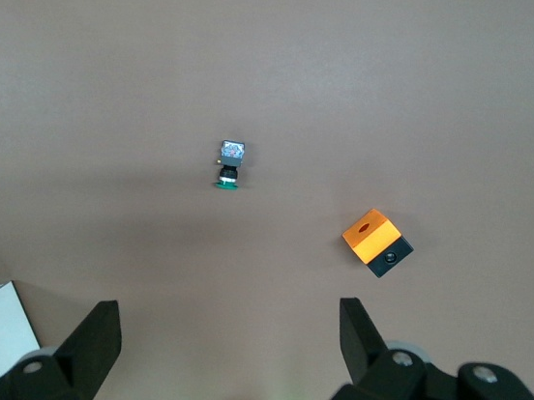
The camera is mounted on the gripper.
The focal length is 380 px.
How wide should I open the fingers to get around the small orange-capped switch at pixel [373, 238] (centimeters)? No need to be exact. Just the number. 9
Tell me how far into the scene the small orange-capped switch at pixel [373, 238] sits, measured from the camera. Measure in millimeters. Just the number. 569
